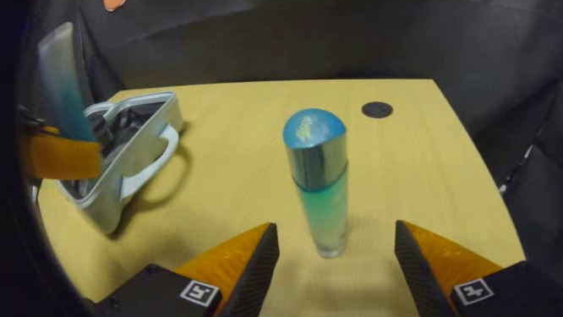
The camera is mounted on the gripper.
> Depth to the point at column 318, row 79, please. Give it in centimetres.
Roughly 66.2cm.
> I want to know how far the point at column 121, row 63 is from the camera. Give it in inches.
Looks like 31.5in.
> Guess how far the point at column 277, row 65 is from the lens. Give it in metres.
The camera is 0.663m from the point at column 277, row 65.
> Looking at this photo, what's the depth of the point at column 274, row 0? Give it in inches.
Roughly 21.6in from the viewpoint.
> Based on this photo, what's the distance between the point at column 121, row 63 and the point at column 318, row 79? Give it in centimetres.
It's about 69.0cm.
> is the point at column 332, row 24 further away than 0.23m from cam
Yes.
